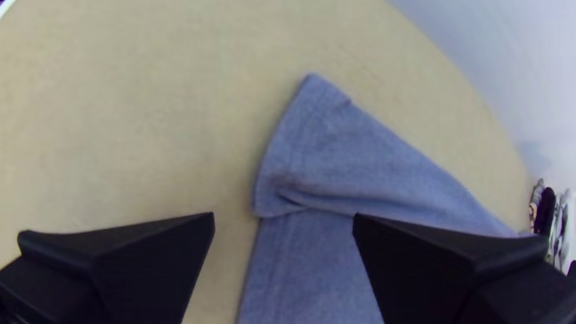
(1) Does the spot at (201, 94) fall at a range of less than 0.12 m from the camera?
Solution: no
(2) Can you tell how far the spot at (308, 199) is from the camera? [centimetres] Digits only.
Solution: 16.0
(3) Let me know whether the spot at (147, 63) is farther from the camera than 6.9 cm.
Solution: yes
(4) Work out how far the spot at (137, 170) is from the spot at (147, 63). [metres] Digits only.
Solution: 0.068
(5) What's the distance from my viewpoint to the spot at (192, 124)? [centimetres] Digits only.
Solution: 14.6
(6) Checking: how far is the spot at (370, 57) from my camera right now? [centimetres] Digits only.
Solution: 22.8
